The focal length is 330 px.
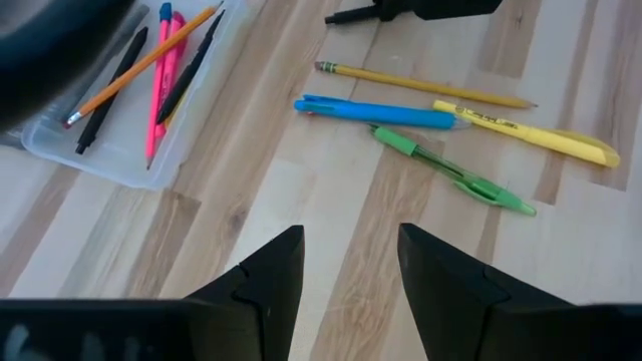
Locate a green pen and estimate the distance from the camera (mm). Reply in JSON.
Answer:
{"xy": [452, 172], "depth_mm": 253}

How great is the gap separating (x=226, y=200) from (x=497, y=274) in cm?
24.2

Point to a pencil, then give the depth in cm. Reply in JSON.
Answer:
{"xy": [421, 85], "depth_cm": 27.9}

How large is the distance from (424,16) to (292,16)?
16.1 cm

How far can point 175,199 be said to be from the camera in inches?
11.25

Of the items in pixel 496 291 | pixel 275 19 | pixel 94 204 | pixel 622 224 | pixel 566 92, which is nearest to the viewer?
pixel 496 291

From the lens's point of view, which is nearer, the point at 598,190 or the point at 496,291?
the point at 496,291

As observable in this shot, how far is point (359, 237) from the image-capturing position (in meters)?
0.254

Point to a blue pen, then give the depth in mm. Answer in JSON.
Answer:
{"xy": [376, 113], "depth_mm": 271}

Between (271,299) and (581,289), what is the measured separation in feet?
0.822

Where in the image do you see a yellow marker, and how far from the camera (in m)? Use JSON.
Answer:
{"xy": [527, 132], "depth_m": 0.251}

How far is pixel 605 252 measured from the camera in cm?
22.7

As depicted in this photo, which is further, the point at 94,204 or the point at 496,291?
the point at 94,204

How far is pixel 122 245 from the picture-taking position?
0.919 ft

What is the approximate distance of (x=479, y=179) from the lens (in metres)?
0.247

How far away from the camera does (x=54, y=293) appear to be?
0.276 meters

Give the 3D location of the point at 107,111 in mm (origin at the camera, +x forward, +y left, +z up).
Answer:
(316, 212, 71)

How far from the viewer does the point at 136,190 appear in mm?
294

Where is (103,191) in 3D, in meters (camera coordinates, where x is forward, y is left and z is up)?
(0.298, 0.203, -0.007)

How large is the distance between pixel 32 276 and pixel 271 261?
325 mm

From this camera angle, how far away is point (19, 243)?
0.295m
